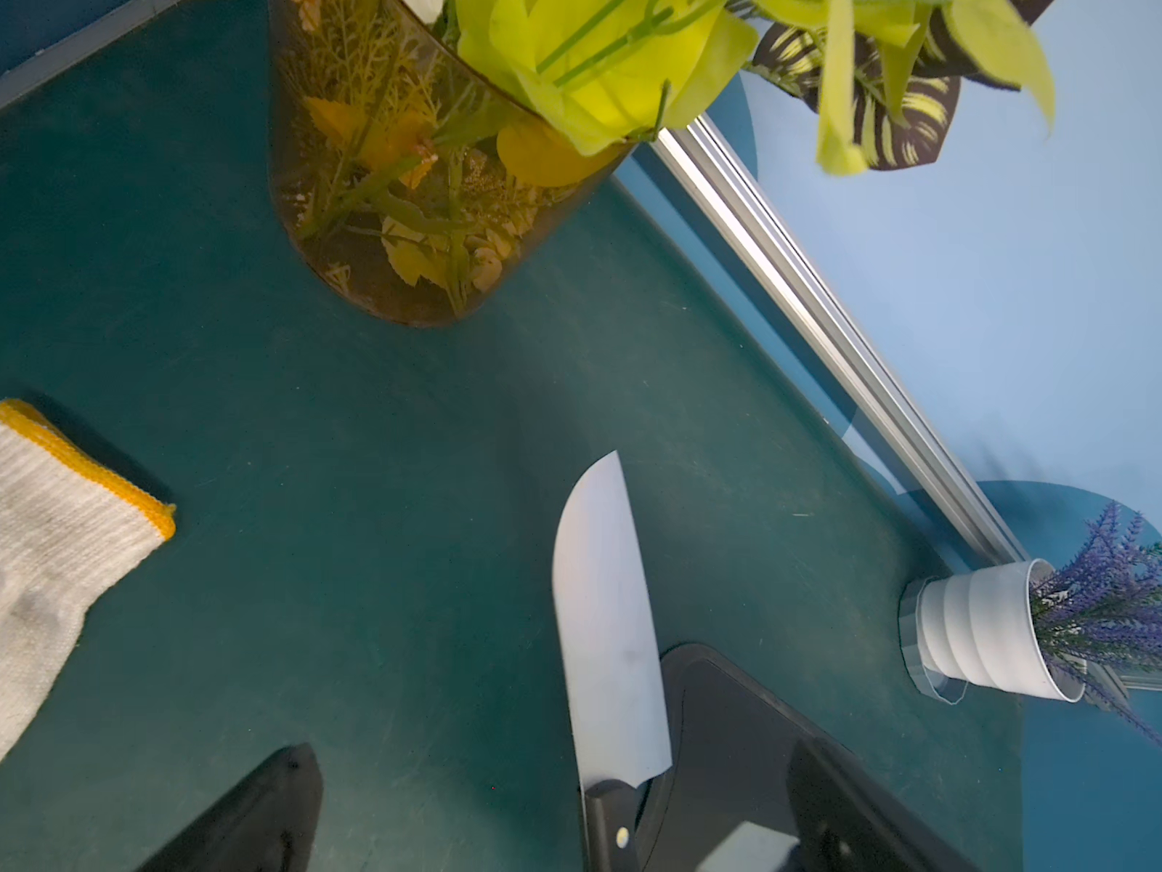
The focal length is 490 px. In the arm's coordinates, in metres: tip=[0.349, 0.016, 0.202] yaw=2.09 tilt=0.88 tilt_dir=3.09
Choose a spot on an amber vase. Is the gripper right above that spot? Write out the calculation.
Amber vase: at (395, 190)
Where the gripper would land: (354, 647)
Offset right in the picture ≈ -0.014 m, ignoring height (the point only appears right of the landing spot because of the viewpoint)
Offset up in the picture ≈ 0.193 m
Picture right, in the arm's axes = (cos(yaw), sin(yaw)) = (cos(2.09), sin(2.09)) = (-0.496, 0.868)
Picture up, in the arm's axes = (-sin(yaw), cos(yaw)) = (-0.868, -0.496)
Move = offset right * picture right + offset up * picture up = -0.014 * (-0.496, 0.868) + 0.193 * (-0.868, -0.496) = (-0.161, -0.108) m
New position = tip + move = (0.349, 0.016) + (-0.161, -0.108) = (0.188, -0.092) m
Length of the move = sqrt((-0.161)^2 + (-0.108)^2) = 0.194 m
Lined up (within 0.02 m)? 0.194 >= 0.02, so no
